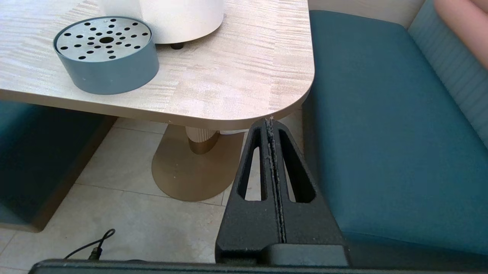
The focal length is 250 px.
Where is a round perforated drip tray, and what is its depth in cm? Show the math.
Position in the image: (104, 46)
Opposite edges: (64, 65), (153, 44)
Span in the image = √((153 - 64)² + (65 - 44)²) = 91 px
True span ≈ 11.2 cm
Distance from the camera = focal length × true span / span in the image = 250 × 11.2 / 91 = 30.8 cm
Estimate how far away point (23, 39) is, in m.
0.404
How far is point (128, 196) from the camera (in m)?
1.036
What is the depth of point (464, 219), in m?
0.587
